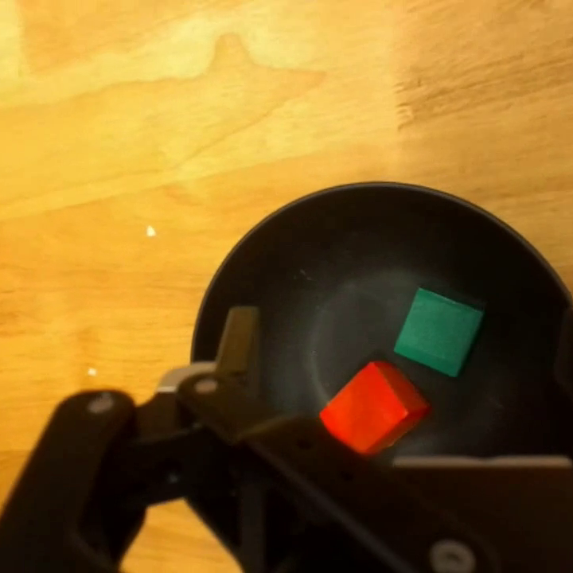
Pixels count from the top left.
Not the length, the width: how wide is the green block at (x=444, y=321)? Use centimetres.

3.3 centimetres, roughly.

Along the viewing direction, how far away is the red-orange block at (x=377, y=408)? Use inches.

I'd estimate 10.4 inches.

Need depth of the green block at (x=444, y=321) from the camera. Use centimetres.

It's roughly 28.0 centimetres from the lens.

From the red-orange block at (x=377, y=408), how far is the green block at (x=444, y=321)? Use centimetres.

About 5.4 centimetres.

